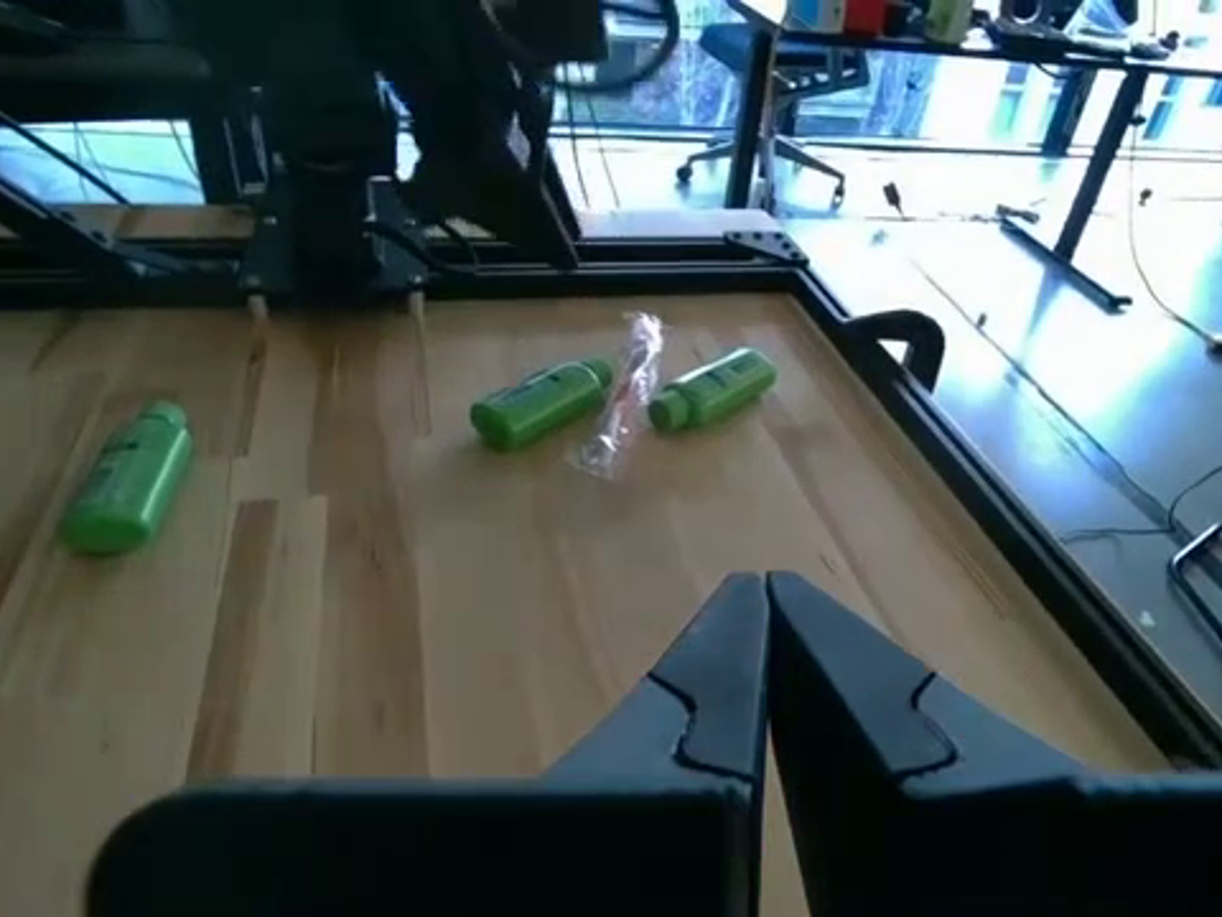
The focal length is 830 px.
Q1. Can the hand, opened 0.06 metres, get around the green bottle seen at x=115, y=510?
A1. yes

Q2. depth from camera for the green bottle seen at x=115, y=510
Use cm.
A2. 38.3 centimetres

